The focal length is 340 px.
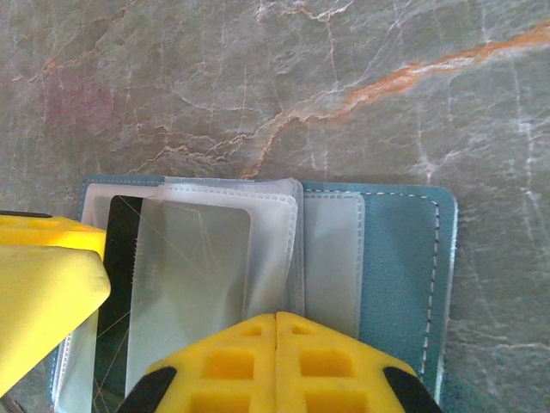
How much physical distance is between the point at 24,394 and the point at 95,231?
13.3cm

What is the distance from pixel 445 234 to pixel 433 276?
1.0 centimetres

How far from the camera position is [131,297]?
10.9 centimetres

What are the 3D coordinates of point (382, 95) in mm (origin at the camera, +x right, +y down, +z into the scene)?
(28, -29, 91)

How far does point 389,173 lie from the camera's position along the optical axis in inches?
3.47

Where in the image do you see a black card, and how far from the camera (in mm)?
(120,249), 112 mm

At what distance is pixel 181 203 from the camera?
0.102 meters

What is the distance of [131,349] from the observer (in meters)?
0.109

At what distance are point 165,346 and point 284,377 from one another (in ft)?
0.187

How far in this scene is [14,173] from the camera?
0.680 feet

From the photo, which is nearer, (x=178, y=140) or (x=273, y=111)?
(x=273, y=111)

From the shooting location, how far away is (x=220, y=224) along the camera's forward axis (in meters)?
0.096

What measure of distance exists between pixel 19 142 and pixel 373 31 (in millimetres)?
219

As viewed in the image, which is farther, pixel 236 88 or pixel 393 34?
pixel 236 88

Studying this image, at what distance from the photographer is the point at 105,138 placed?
0.518ft

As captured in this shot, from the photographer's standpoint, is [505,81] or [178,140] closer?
[505,81]

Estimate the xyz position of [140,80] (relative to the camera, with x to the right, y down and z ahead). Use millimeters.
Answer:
(-61, -54, 148)

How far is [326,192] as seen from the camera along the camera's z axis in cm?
9.4
